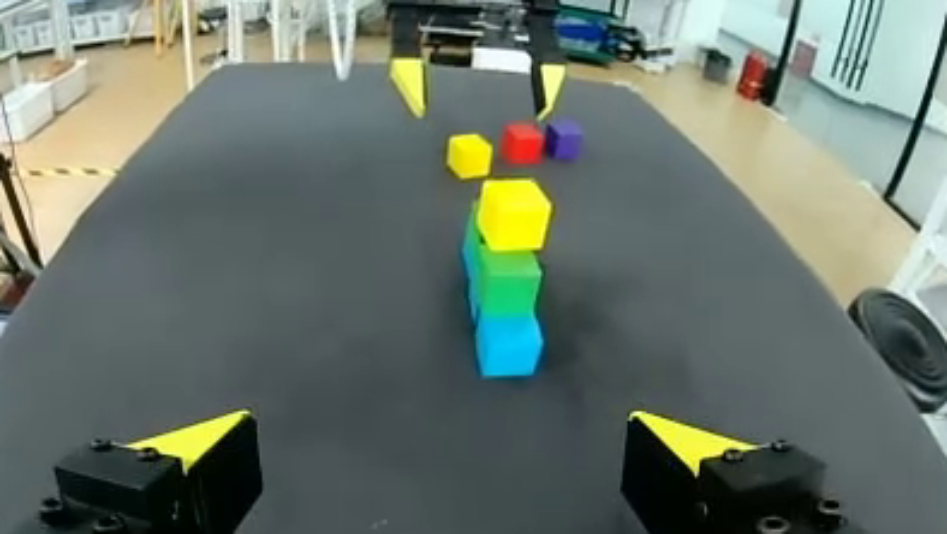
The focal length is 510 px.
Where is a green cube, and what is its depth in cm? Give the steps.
Pixel: (505, 282)
Edge pixels: (475, 279), (537, 290)
Span in the image = √((537 - 475)² + (290 - 279)²) = 63 px
True span ≈ 3.4 cm
Distance from the camera = focal length · true span / span in the image = 510 · 3.4 / 63 = 27.5 cm
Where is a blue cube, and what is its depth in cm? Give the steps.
Pixel: (510, 342)
Edge pixels: (477, 346), (542, 346)
Span in the image = 542 - 477 = 65 px
True span ≈ 3.6 cm
Distance from the camera = focal length · true span / span in the image = 510 · 3.6 / 65 = 28.2 cm
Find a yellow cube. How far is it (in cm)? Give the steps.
Pixel: (510, 210)
Edge pixels: (514, 179), (514, 251)
Span in the image = 251 - 179 = 72 px
True span ≈ 4.1 cm
Distance from the camera = focal length · true span / span in the image = 510 · 4.1 / 72 = 29.0 cm
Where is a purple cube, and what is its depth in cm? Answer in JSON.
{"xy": [566, 138], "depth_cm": 52.1}
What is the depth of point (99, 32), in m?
3.521
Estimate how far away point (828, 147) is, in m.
3.329
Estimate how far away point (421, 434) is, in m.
0.246
